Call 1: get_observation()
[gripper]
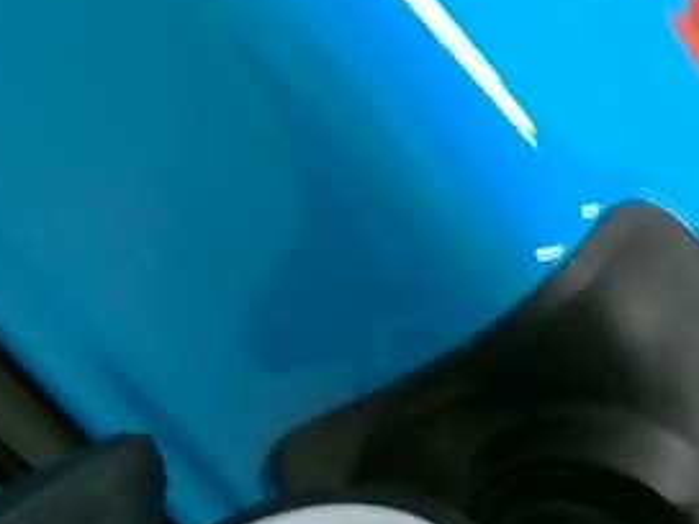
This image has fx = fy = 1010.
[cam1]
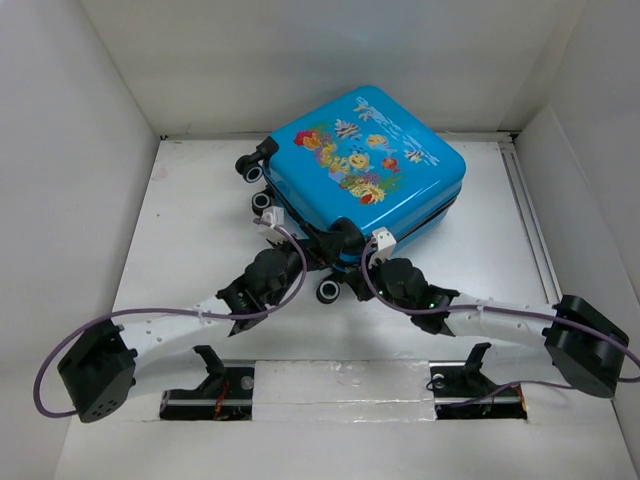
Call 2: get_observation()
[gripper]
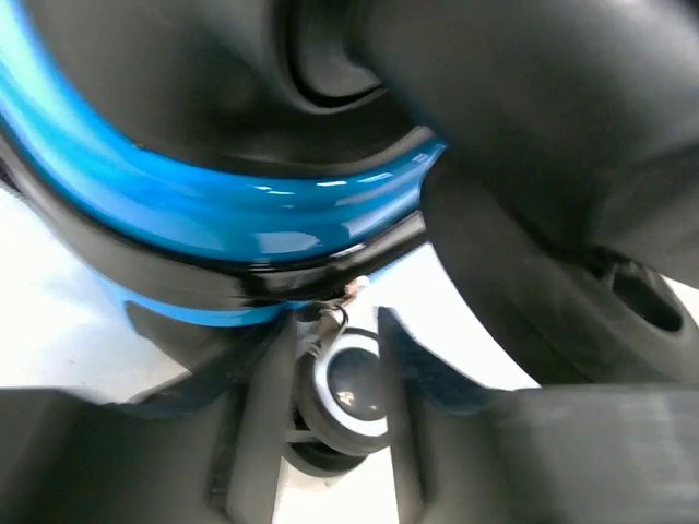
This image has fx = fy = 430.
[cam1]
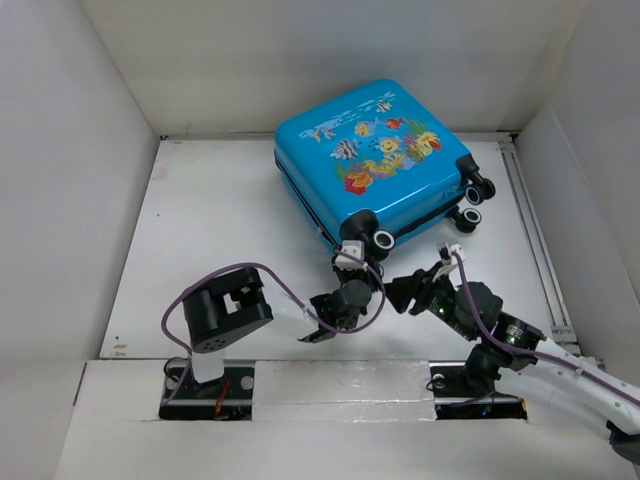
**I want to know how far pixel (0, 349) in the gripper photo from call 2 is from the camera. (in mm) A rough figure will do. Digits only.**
190

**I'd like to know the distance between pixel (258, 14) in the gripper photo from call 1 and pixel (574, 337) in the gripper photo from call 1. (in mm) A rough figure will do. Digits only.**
62

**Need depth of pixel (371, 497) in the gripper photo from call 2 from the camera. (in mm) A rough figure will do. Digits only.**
207

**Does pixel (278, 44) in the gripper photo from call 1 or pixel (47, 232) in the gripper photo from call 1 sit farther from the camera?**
pixel (47, 232) in the gripper photo from call 1

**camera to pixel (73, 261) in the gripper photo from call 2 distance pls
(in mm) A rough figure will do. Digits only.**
220

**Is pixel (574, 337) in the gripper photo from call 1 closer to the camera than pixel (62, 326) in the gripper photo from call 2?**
Yes.

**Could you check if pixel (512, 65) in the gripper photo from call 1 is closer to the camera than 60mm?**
No.

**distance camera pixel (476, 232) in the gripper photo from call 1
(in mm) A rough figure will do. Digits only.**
143

